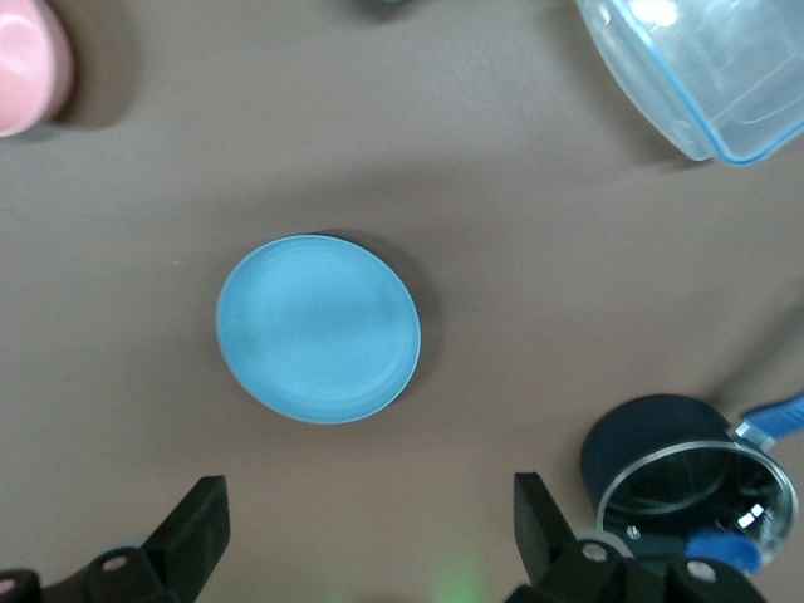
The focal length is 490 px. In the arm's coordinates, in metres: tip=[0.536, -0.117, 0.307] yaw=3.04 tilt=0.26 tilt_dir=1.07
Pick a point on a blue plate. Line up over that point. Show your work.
Blue plate: pixel (319, 333)
Where the gripper would land: (423, 249)
Offset right in the picture ≈ -0.107 m
Offset up in the picture ≈ -0.088 m
Picture right, in the arm's axes = (cos(yaw), sin(yaw)) = (cos(3.04), sin(3.04)) = (-0.995, 0.101)
Picture up, in the arm's axes = (-sin(yaw), cos(yaw)) = (-0.101, -0.995)
Move = offset right * picture right + offset up * picture up = -0.107 * (-0.995, 0.101) + (-0.088) * (-0.101, -0.995) = (0.115, 0.077) m
Goal = tip + move = (0.536, -0.117) + (0.115, 0.077) = (0.651, -0.040) m
Length of the move = sqrt(0.115^2 + 0.077^2) = 0.138 m
Lined up to begin with (within 0.02 m)? 0.138 >= 0.02, so no
